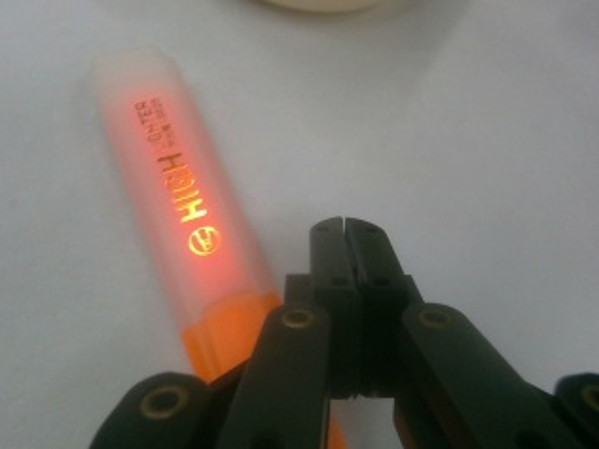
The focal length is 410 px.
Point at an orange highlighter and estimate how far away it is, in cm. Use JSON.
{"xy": [201, 243], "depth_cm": 10.0}
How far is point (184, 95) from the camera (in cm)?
12.1
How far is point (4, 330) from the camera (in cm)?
9.6
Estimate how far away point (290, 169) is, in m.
0.128
